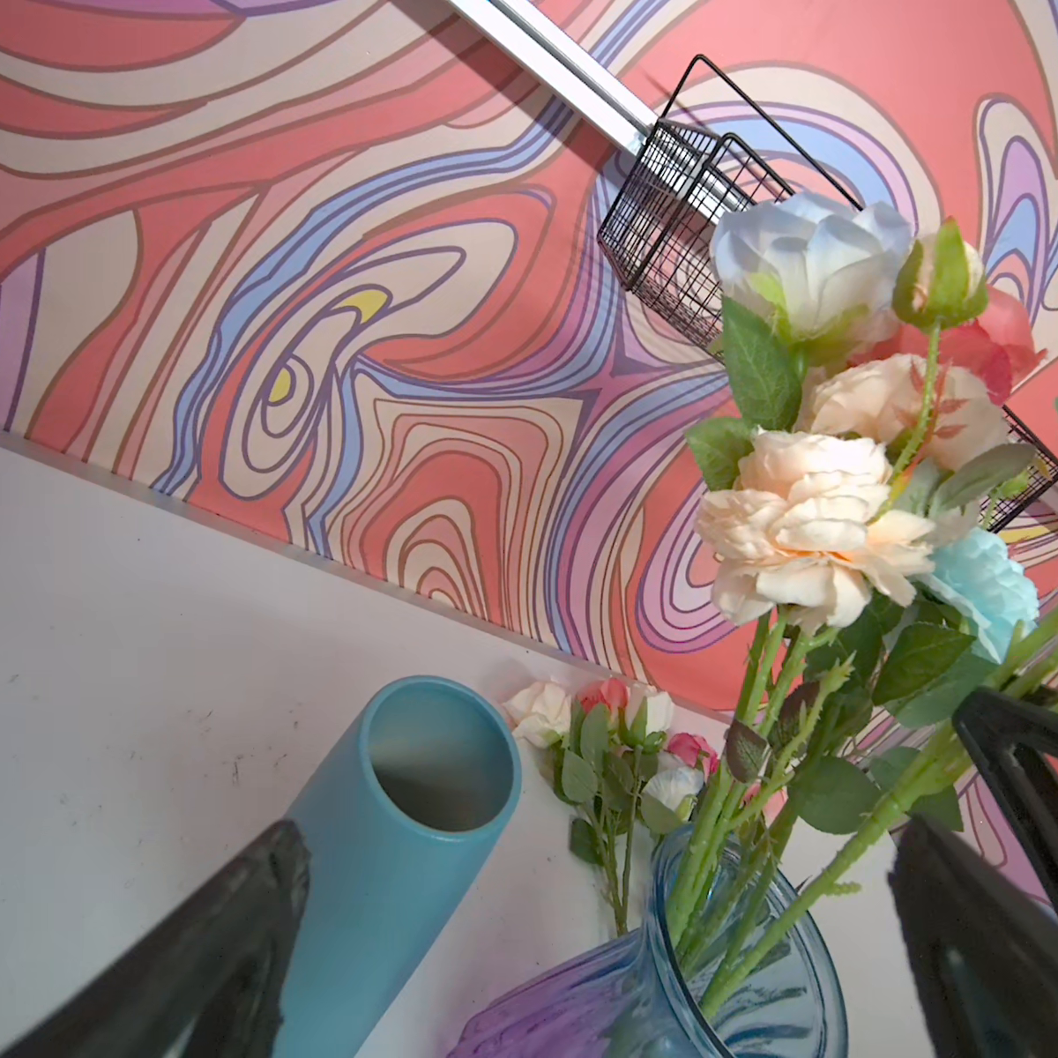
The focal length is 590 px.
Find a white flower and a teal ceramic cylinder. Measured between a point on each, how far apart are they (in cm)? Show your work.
White flower: pixel (804, 548), depth ≈ 19.1 cm
Teal ceramic cylinder: pixel (398, 875), depth ≈ 21.2 cm
Difference in the image plane ≈ 17.7 cm
Depth difference = 21.2 − 19.1 = 2.1 cm
Total distance = √(difference in the image plane² + depth difference²) = √(17.7² + 2.1²) = 17.8 cm
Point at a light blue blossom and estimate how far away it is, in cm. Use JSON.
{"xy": [980, 582], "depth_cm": 25.3}
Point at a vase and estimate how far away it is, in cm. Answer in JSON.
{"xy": [610, 1004], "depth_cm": 26.2}
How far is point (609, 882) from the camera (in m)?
0.493
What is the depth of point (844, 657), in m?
0.260
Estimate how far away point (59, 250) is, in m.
0.448
